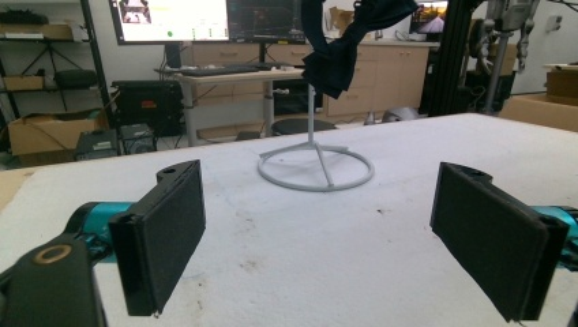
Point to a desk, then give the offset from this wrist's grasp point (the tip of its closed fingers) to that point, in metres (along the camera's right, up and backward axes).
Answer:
(220, 79), offset (-0.333, 0.401, -1.271)

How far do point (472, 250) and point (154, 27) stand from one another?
173.6cm

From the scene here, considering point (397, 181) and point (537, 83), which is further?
point (537, 83)

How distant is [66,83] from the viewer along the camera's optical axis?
2372mm

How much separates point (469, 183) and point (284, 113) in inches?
106.99

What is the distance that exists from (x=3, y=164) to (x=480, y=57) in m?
3.938

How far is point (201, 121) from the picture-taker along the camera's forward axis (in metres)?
1.883

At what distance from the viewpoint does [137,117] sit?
2595 millimetres

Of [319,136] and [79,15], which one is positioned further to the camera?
[79,15]

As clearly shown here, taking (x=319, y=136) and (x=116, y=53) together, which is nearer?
(x=319, y=136)

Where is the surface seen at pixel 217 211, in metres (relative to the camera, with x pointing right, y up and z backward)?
(-0.064, -0.043, -0.266)

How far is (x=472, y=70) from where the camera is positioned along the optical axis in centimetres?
282.1

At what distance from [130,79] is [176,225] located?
317.2 centimetres

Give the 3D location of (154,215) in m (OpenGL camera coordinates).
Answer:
(-0.030, -0.012, -0.066)

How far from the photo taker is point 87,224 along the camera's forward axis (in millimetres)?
70

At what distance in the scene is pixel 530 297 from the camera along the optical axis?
0.208 feet

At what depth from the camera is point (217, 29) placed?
67.19 inches

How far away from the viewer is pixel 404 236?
0.232 meters
